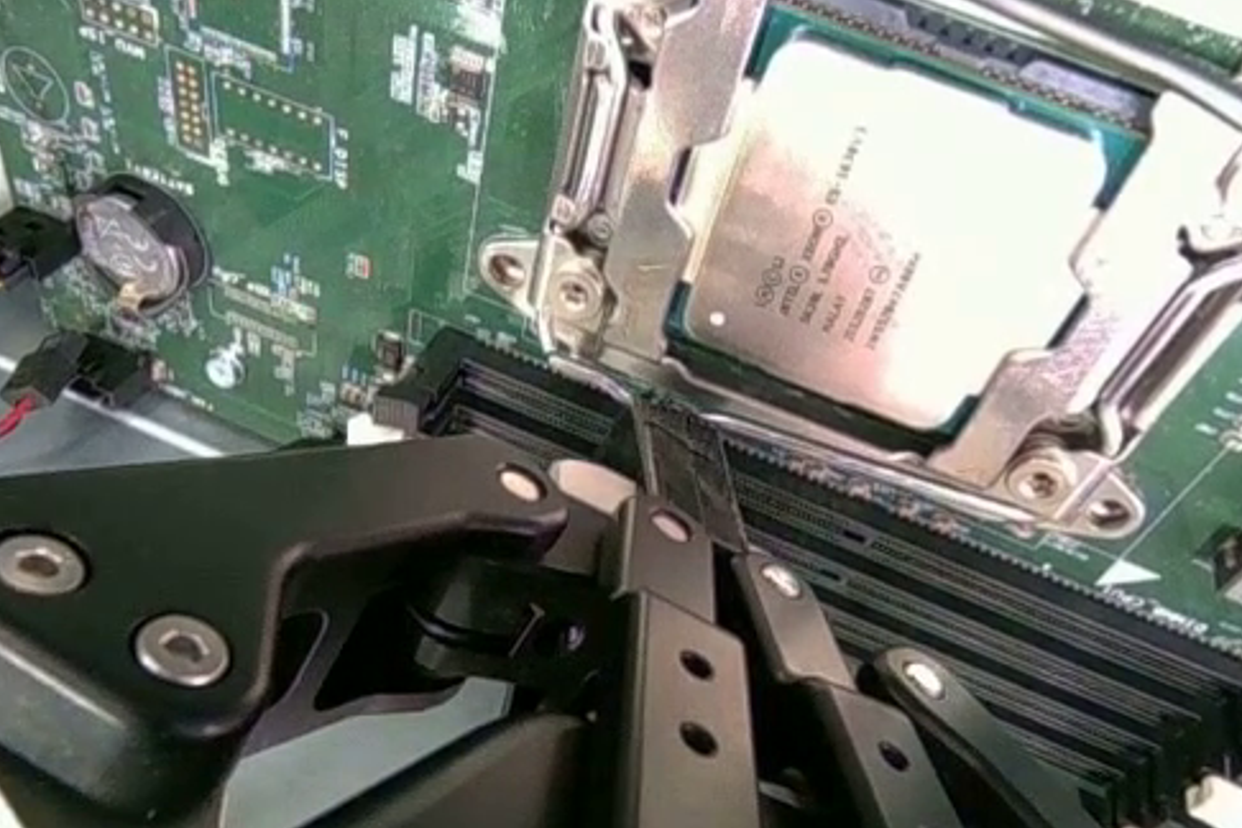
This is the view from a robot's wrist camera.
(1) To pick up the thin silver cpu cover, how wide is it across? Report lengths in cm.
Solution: 4.3 centimetres.
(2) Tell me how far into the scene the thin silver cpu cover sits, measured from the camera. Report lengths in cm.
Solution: 11.8 centimetres.
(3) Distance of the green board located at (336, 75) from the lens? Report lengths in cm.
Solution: 14.1 centimetres.
